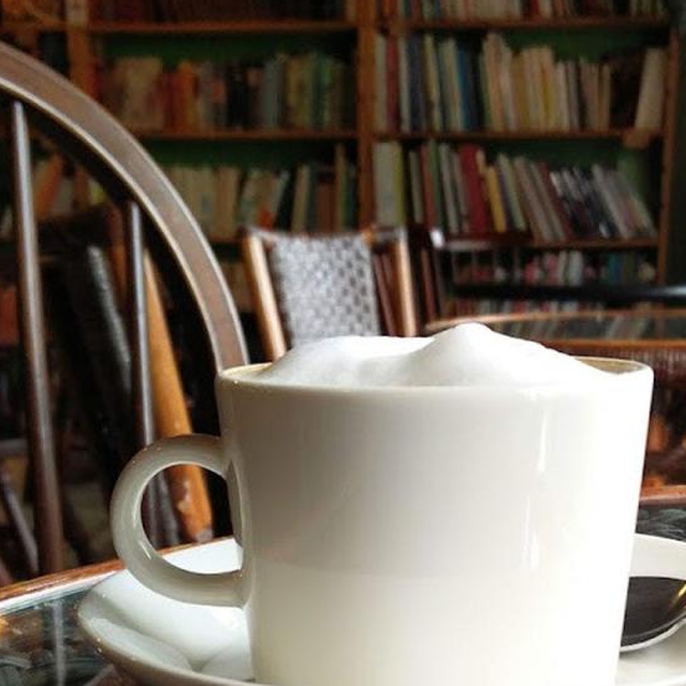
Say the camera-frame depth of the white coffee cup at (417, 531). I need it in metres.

Roughly 0.403 metres from the viewpoint.

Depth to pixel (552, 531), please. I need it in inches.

Roughly 16.1 inches.

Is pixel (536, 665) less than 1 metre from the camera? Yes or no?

yes

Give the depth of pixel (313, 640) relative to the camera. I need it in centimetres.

Estimated at 41.4 centimetres.

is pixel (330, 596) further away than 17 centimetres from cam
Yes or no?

yes

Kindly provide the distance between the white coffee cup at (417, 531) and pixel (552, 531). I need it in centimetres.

Approximately 3.1 centimetres.

